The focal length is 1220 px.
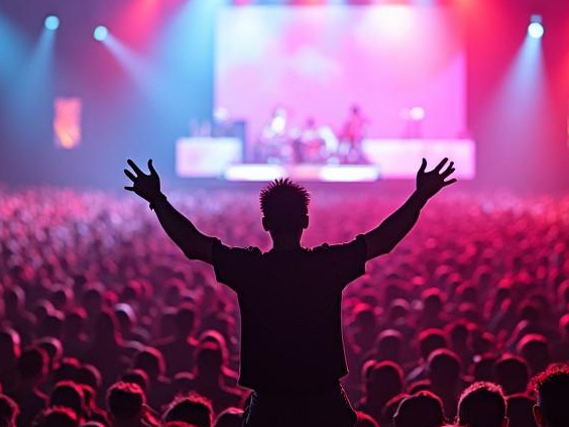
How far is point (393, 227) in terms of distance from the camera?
5062mm

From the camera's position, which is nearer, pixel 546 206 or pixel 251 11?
pixel 546 206

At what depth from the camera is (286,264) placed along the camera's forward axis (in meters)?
4.90

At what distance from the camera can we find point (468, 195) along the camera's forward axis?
31925 mm

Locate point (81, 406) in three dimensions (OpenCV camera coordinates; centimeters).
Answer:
(-118, 112, 706)

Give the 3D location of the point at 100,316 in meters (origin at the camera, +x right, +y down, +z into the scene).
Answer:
(-1.44, 0.81, 9.54)

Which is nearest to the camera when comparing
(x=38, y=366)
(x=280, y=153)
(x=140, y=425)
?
(x=140, y=425)

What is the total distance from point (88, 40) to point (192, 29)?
3234mm

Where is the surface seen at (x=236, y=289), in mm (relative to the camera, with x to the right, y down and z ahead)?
(-199, 315, 5065)

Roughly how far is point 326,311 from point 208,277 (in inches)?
389

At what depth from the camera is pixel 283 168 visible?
32915 millimetres

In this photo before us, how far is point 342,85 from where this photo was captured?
3477cm

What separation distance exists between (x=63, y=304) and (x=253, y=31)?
23.7 m

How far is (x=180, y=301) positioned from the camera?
483 inches

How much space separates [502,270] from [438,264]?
1235 mm

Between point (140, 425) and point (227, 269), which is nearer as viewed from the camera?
point (227, 269)

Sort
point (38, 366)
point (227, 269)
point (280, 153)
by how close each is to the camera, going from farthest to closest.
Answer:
point (280, 153)
point (38, 366)
point (227, 269)

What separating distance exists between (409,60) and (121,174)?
9150mm

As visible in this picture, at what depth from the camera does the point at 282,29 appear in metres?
34.8

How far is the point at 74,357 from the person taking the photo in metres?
9.52

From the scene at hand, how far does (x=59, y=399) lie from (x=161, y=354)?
8.32 feet

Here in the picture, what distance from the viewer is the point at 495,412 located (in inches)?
215

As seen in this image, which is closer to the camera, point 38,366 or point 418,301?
point 38,366
